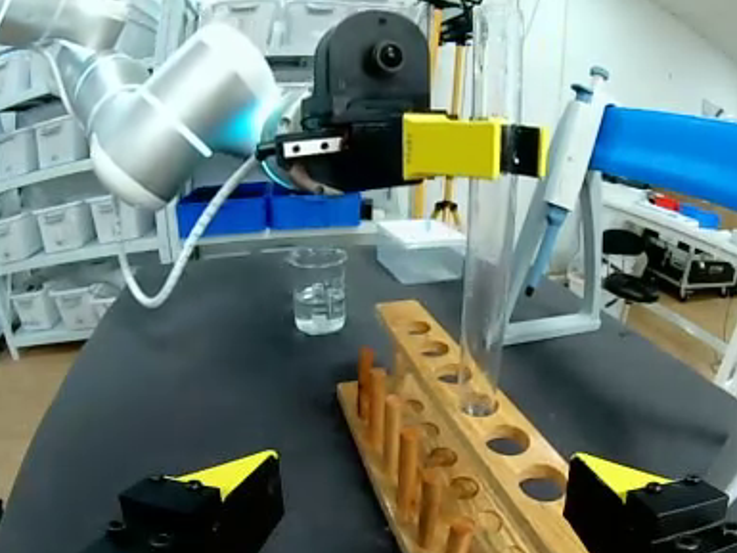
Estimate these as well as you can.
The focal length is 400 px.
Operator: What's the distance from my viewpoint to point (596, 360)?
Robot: about 38.2 cm
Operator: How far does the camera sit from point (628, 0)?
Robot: about 228.3 cm
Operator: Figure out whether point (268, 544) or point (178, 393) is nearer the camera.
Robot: point (268, 544)
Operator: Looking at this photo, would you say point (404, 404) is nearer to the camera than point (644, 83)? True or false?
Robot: true
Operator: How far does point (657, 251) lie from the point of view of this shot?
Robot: about 249.2 cm
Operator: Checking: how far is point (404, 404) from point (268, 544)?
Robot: about 15.4 cm
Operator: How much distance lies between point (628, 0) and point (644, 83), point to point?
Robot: about 77.8 cm
